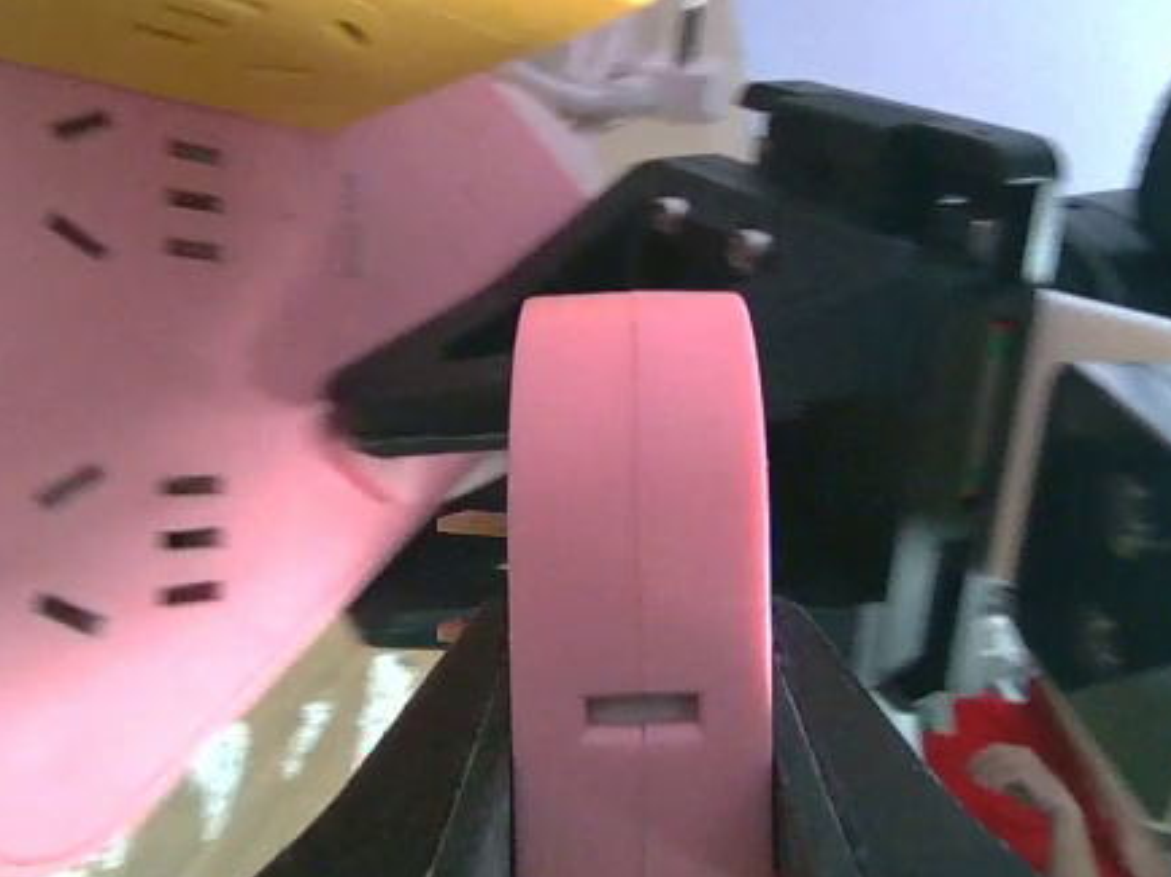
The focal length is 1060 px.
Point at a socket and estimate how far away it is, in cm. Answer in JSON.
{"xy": [22, 522], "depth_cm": 10.9}
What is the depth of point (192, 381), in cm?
12.4
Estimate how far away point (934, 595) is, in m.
0.17
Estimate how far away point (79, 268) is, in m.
0.12
